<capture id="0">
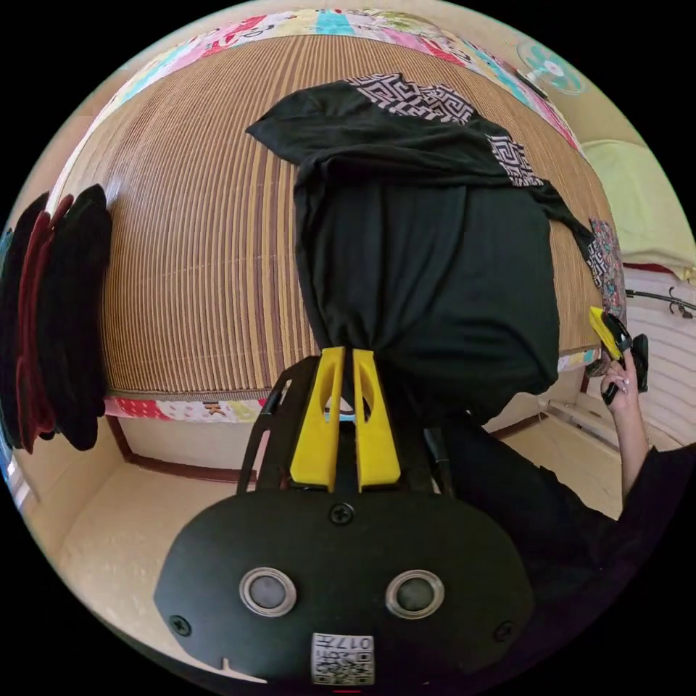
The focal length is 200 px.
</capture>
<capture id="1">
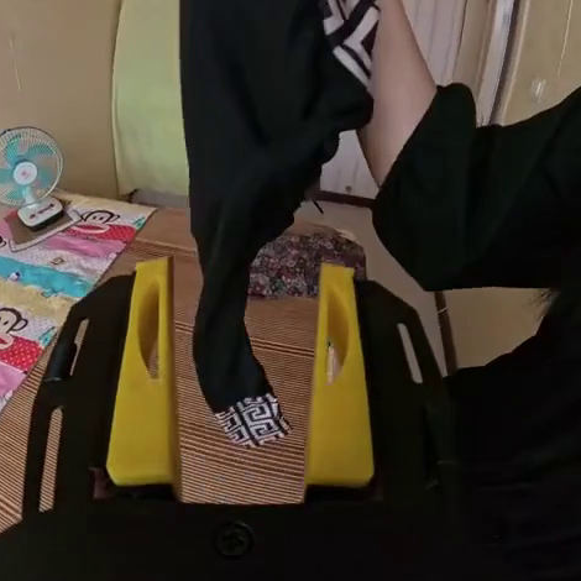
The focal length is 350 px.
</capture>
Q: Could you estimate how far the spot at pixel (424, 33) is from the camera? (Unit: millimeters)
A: 1776 millimetres
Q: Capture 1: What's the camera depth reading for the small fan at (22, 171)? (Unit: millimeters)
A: 1117 millimetres
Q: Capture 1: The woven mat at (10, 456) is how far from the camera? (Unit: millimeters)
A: 626 millimetres
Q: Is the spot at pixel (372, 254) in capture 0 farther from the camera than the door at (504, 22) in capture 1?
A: no
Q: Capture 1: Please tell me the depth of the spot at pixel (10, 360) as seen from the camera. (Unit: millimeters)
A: 830 millimetres
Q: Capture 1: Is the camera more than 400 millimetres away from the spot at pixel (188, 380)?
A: yes
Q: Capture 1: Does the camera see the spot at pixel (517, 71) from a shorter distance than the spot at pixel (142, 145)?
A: yes
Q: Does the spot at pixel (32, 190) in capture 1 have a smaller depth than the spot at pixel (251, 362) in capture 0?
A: no
